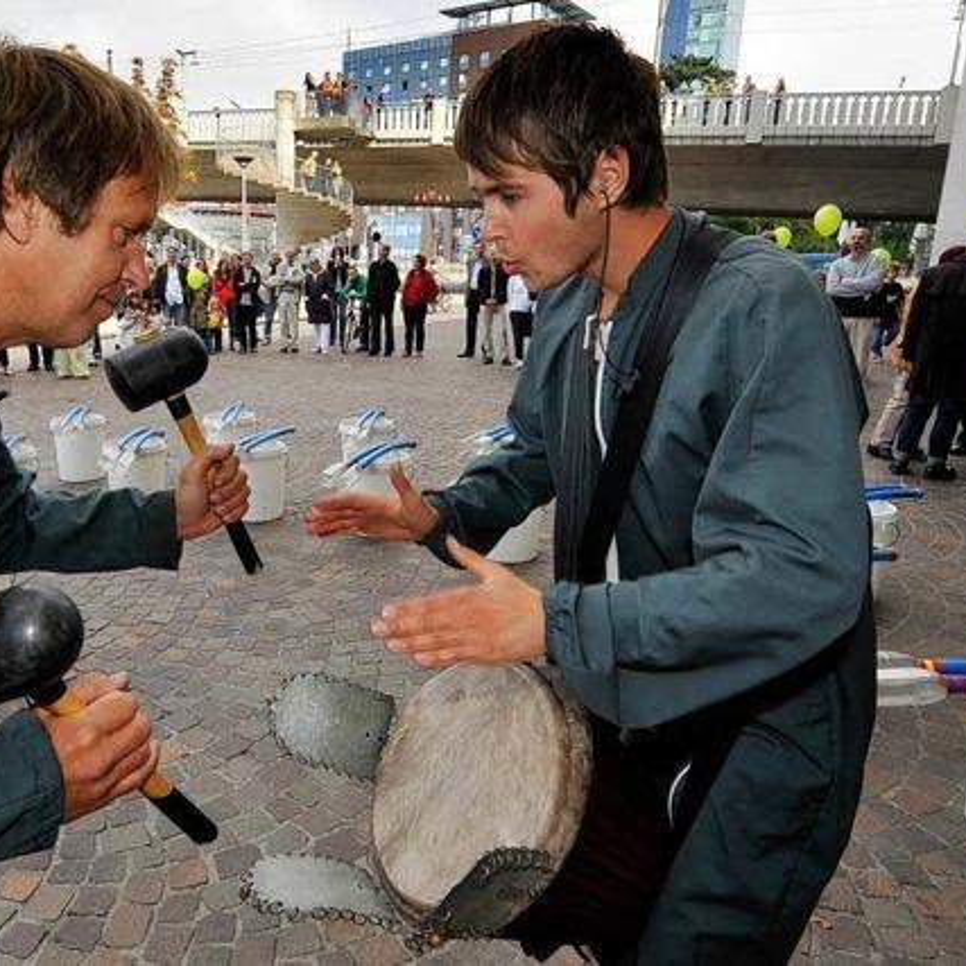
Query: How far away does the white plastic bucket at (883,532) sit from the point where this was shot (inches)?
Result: approximately 118.7 in
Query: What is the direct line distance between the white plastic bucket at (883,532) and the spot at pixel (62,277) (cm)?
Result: approximately 268.9 cm
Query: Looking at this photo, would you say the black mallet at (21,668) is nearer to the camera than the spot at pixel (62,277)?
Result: yes
